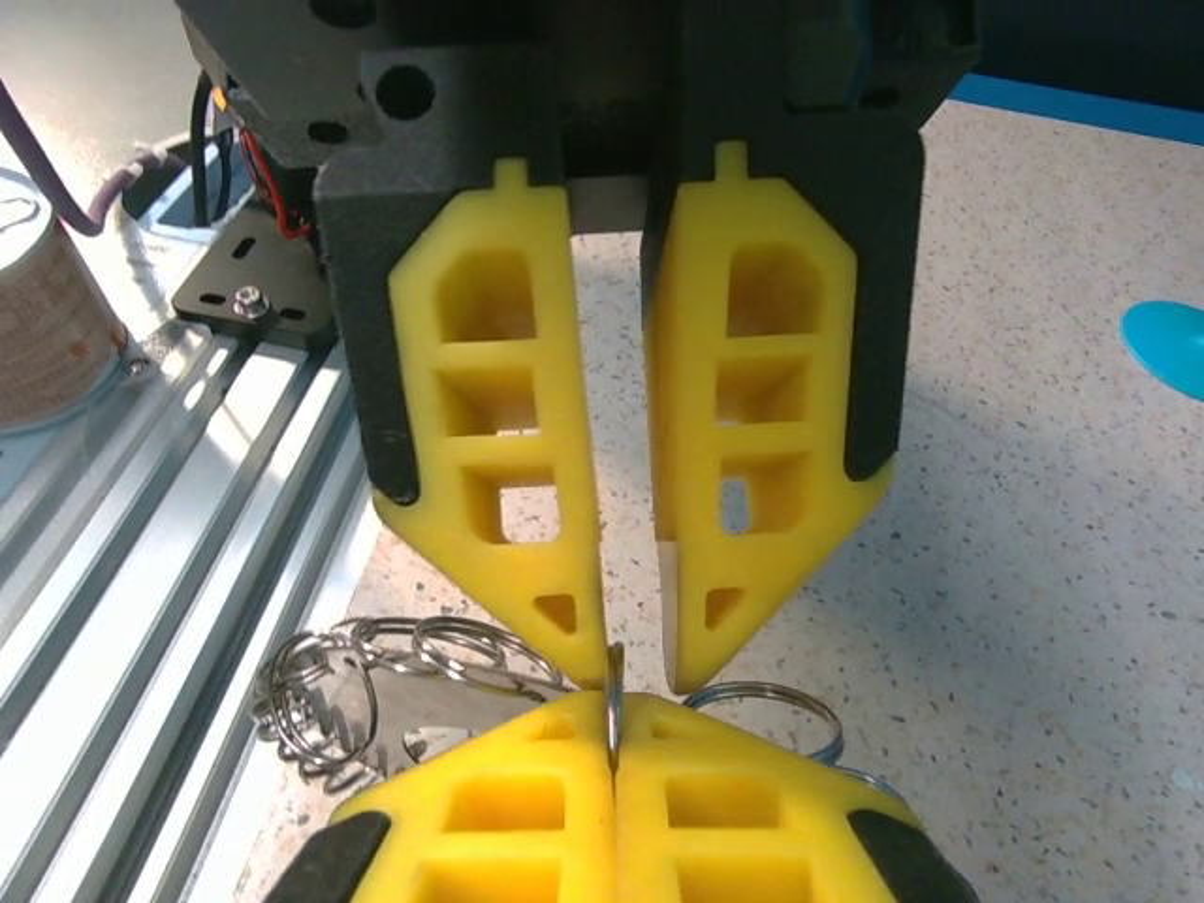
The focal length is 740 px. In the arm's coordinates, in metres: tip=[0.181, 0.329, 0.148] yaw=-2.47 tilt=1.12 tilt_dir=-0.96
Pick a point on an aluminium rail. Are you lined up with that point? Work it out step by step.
Aluminium rail: at (170, 488)
Where the gripper would land if it went straight down: (548, 890)
Offset right in the image: about -0.142 m
Offset up in the image: about 0.125 m
Image right, in the arm's axes = (cos(yaw), sin(yaw)) = (cos(-2.47), sin(-2.47)) = (-0.783, -0.622)
Image up, in the arm's axes = (-sin(yaw), cos(yaw)) = (0.622, -0.783)
Move = offset right * image right + offset up * image up = -0.142 * (-0.783, -0.622) + 0.125 * (0.622, -0.783) = (0.189, -0.010) m
Target = tip + move = (0.181, 0.329) + (0.189, -0.010) = (0.370, 0.319) m
Length of the move = sqrt(0.189^2 + (-0.010)^2) = 0.189 m
Lined up (within 0.02 m)? 0.189 >= 0.02, so no
